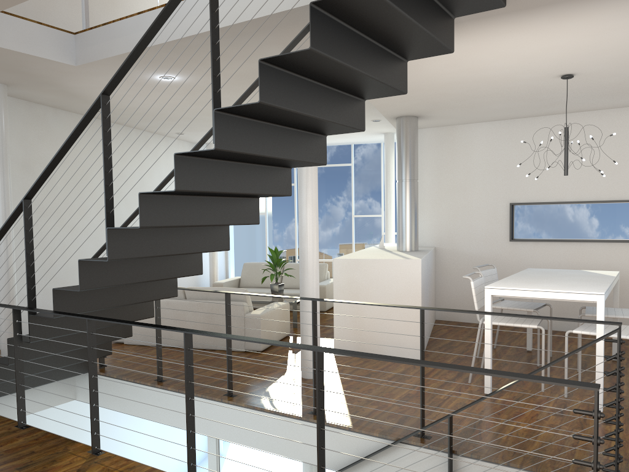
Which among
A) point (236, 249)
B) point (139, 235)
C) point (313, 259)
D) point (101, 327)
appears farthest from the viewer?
point (236, 249)

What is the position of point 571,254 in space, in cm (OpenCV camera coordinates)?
(259, 5, 549)

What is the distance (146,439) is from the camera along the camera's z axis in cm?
732

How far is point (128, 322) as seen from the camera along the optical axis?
262 cm

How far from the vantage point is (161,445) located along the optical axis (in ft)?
25.1

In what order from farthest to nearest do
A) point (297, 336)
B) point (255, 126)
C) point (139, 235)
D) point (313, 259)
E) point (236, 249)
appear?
point (236, 249) > point (297, 336) > point (313, 259) > point (139, 235) > point (255, 126)

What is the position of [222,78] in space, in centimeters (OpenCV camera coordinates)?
(-79, -148, 468)

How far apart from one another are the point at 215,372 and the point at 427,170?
342 cm

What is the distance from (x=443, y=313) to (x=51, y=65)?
4596 millimetres

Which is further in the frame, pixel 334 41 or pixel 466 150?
pixel 466 150

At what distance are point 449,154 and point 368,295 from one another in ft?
7.64

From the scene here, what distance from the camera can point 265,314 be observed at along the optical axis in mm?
4938

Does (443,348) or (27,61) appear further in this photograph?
(443,348)

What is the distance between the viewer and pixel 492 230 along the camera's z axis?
589 centimetres

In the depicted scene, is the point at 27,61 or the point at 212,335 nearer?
the point at 212,335

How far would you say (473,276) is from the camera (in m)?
6.04

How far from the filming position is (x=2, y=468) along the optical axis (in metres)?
2.65

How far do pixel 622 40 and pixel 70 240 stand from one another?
544 cm

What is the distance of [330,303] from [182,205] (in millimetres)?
4465

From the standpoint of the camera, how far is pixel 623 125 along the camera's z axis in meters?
5.18

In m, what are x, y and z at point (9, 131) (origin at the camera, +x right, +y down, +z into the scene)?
(-2.93, -1.14, 5.24)

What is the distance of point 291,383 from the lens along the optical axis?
13.0 feet

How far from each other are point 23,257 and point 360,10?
461 cm
